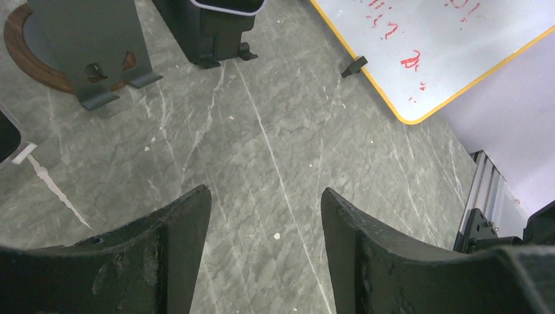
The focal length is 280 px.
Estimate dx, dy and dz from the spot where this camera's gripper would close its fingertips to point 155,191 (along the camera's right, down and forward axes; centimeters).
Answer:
(-9.5, 1.0, 8.5)

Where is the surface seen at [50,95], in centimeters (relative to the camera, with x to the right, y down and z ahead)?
(-17.7, -5.0, 21.8)

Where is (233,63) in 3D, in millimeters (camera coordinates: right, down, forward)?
(-51, -111, 330)

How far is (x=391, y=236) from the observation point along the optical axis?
0.084m

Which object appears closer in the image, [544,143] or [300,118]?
[300,118]

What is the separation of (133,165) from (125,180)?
0.56 inches

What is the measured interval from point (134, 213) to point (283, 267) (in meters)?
0.142

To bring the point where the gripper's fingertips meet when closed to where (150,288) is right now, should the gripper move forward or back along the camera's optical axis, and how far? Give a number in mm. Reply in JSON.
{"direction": "back", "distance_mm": 70}

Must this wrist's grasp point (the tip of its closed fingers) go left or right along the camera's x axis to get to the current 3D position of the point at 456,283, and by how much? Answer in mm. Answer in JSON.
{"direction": "right", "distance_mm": 34}

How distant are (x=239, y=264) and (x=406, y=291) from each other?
0.215m

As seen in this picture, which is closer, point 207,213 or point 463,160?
point 207,213

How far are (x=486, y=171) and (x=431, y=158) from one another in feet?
0.683

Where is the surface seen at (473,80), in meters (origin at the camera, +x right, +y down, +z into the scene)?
(0.288, -0.114, 0.408)

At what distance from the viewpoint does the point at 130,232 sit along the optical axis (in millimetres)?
85

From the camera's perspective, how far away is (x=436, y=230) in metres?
0.427

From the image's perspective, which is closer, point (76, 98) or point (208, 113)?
point (76, 98)

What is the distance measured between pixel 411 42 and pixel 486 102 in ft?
0.952

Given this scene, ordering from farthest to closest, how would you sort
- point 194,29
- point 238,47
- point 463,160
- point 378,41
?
point 463,160
point 378,41
point 238,47
point 194,29

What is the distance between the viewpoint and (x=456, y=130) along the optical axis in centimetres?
64.2

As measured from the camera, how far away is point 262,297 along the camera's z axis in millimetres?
250

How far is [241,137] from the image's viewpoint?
0.299m

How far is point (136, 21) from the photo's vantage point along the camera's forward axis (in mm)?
226

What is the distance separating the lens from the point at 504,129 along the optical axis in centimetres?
58.5

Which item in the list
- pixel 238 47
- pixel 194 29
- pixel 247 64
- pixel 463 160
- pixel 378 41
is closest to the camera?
pixel 194 29

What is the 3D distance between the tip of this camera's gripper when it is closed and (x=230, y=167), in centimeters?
13.7

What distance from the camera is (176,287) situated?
0.099m
